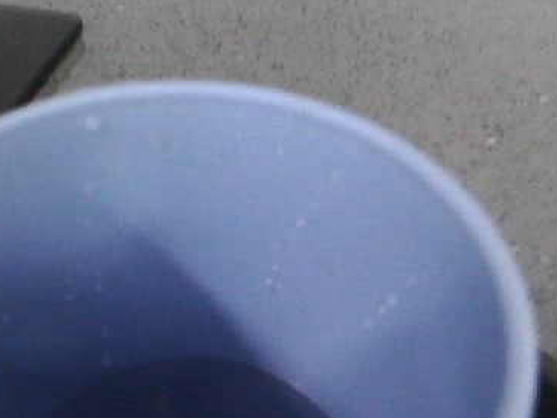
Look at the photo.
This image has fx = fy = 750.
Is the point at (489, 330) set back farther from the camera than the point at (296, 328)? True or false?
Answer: False.
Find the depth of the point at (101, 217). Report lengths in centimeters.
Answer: 12.9 cm.
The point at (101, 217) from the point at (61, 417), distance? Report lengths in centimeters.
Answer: 3.8 cm.
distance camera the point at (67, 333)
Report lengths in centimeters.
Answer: 13.4 cm.
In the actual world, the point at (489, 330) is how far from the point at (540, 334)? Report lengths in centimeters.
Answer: 14.9 cm.
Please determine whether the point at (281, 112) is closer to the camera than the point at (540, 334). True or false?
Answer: True.
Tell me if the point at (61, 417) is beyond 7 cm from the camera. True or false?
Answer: True.
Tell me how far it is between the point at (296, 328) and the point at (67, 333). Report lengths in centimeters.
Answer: 4.2 cm.
